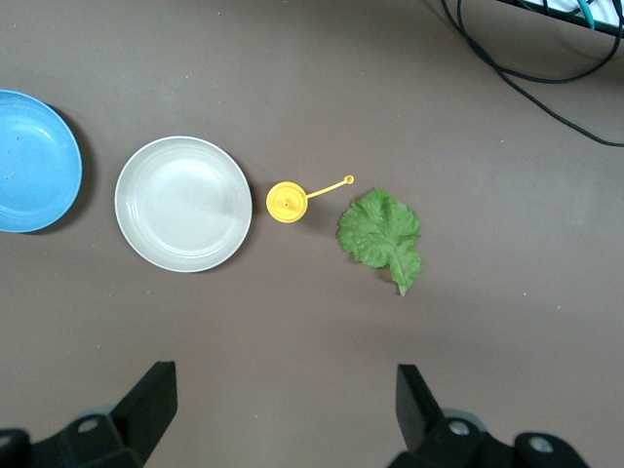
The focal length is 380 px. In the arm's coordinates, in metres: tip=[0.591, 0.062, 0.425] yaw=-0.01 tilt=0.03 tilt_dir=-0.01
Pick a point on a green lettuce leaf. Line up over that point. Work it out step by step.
Green lettuce leaf: pixel (377, 228)
Where the gripper would land: (295, 242)
Offset right in the image ~ 0.126 m
Offset up in the image ~ 0.020 m
Image right, in the arm's axes = (cos(yaw), sin(yaw)) = (cos(-0.01), sin(-0.01)) = (1.000, -0.010)
Image up, in the arm's axes = (-sin(yaw), cos(yaw)) = (0.010, 1.000)
Move = offset right * image right + offset up * image up = 0.126 * (1.000, -0.010) + 0.020 * (0.010, 1.000) = (0.126, 0.019) m
Target = tip + move = (0.591, 0.062) + (0.126, 0.019) = (0.717, 0.081) m
Length of the move = sqrt(0.126**2 + 0.019**2) = 0.127 m
Already lined up (within 0.02 m)? 0.127 >= 0.02, so no
